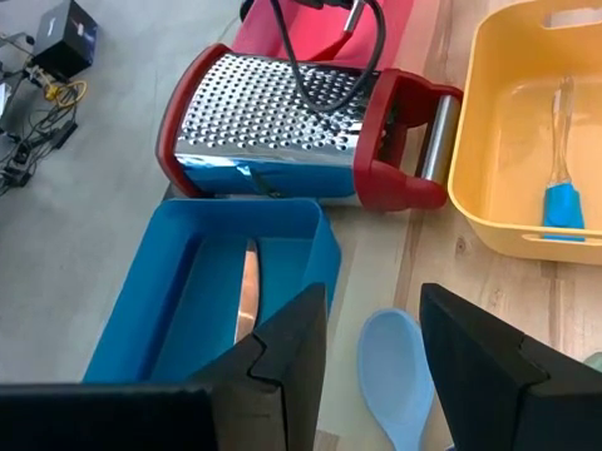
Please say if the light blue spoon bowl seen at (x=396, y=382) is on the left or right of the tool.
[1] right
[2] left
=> 1
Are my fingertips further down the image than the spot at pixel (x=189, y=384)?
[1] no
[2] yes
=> 1
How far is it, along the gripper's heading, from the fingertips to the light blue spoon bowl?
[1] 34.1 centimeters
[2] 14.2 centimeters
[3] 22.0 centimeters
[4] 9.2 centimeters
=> 2
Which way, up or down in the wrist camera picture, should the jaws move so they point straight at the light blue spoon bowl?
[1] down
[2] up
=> 1
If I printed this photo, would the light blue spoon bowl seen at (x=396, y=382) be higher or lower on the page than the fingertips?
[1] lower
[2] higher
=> 1
